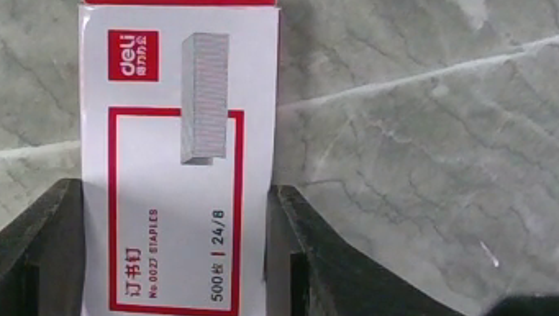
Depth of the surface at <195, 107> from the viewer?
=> 138 mm
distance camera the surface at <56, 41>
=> 146 mm
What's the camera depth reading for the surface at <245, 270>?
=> 145 mm
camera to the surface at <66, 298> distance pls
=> 117 mm
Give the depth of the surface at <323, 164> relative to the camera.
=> 154 mm
